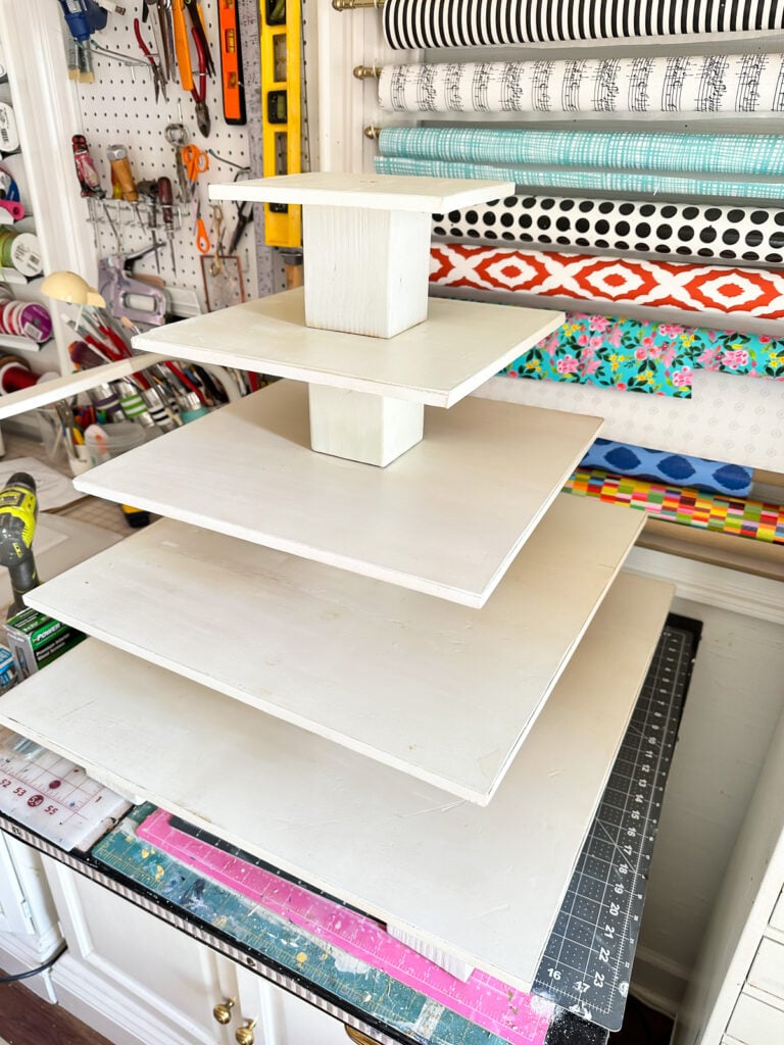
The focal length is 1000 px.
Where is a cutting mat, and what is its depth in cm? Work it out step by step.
Position in the image: (621, 849)
Edges: (574, 1011), (681, 616)
Span in pixels = sqrt((681 - 574)**2 + (1011 - 616)**2) = 409 px
Real span ~ 44.8 cm
Distance = focal length * real span / span in pixels = 1000 * 44.8 / 409 = 109.5 cm
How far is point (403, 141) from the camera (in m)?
1.24
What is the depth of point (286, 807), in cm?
102.8
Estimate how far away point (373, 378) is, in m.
0.90
